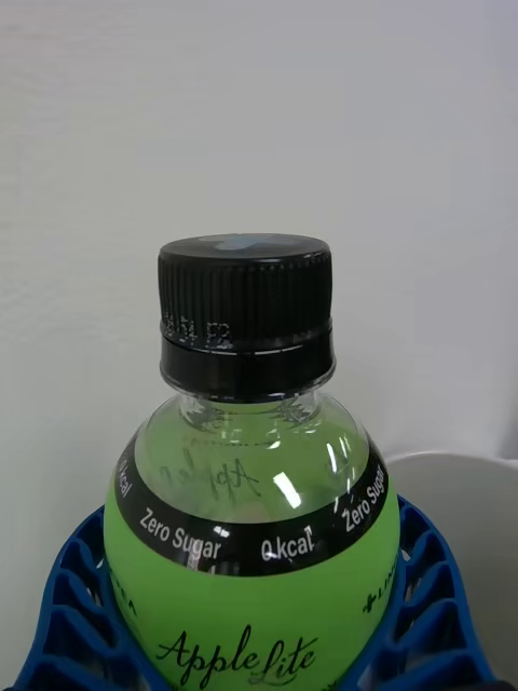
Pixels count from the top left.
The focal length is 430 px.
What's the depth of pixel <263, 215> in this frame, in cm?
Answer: 23.1 cm
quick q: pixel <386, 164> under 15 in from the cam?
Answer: yes
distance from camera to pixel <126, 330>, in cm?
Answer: 19.8 cm
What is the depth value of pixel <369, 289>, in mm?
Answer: 311 mm
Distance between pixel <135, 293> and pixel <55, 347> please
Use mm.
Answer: 42 mm
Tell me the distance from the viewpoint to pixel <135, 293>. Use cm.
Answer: 19.7 cm
